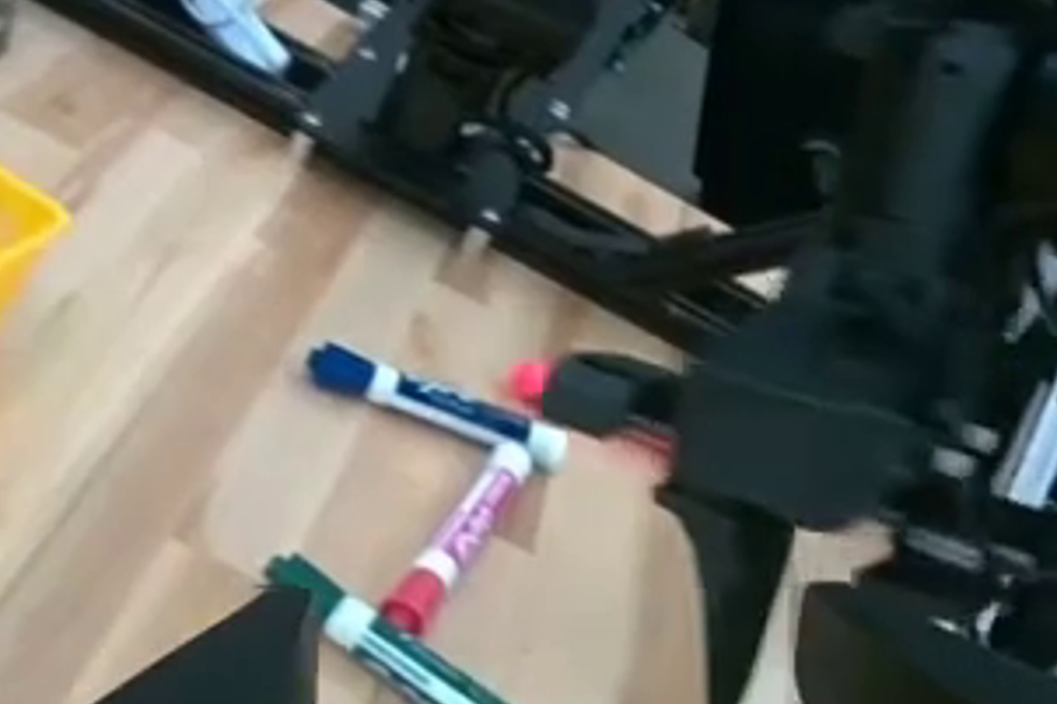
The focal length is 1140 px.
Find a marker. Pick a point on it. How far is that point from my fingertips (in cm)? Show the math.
Where the fingertips would meet: at (570, 644), depth ~ 11.0 cm
Marker: at (344, 376), depth ~ 48.8 cm
Forward = object depth - fingertip depth = 48.8 - 11.0 = 37.8 cm
Right of the fingertips ~ -6.2 cm
Down from the fingertips ~ -4.9 cm
Straight-line distance = sqrt(forward**2 + right**2 + down**2) = sqrt(37.8**2 + (-6.2)**2 + (-4.9)**2) = 38.6 cm
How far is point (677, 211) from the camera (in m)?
0.777
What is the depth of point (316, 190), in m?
0.600
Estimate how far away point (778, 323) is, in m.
0.278
